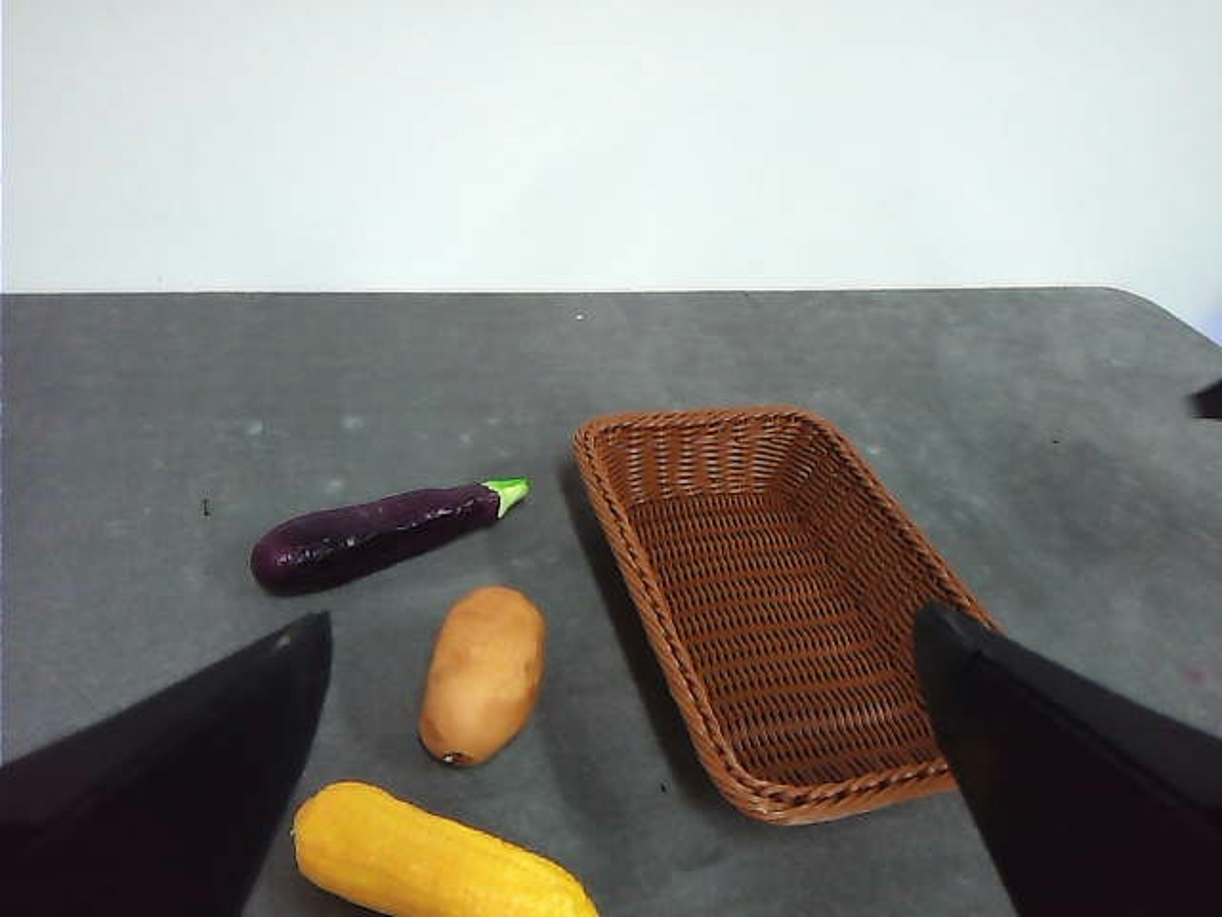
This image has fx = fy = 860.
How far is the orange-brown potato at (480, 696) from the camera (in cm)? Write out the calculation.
Actual size ≈ 9.0 cm
Edge pixels: (467, 765), (502, 587)
Apparent size = sqrt((502 - 467)^2 + (765 - 587)^2) = 181 px
Depth = focal length * actual size / apparent size = 860 * 9.0 / 181 = 42.8 cm
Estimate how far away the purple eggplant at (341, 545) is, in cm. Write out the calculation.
Actual size ≈ 15.7 cm
Edge pixels: (250, 565), (506, 510)
Apparent size = sqrt((506 - 250)^2 + (565 - 510)^2) = 262 px
Depth = focal length * actual size / apparent size = 860 * 15.7 / 262 = 51.5 cm
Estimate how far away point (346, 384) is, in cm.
67.0
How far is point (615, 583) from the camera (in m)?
0.554
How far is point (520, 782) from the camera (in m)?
0.430
